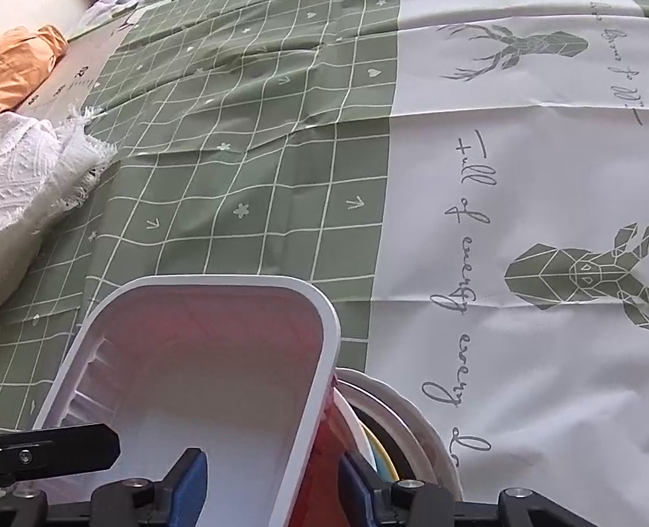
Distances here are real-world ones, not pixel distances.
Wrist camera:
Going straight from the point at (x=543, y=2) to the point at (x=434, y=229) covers 14.8 inches.
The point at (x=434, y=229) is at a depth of 14.0 inches.
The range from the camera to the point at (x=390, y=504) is 3.7 inches.
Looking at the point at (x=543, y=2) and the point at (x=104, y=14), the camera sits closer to the point at (x=543, y=2).
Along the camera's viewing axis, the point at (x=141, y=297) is 7.1 inches out.
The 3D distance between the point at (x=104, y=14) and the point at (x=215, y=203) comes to 40.9 inches.
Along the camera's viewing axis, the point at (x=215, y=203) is 17.6 inches out.
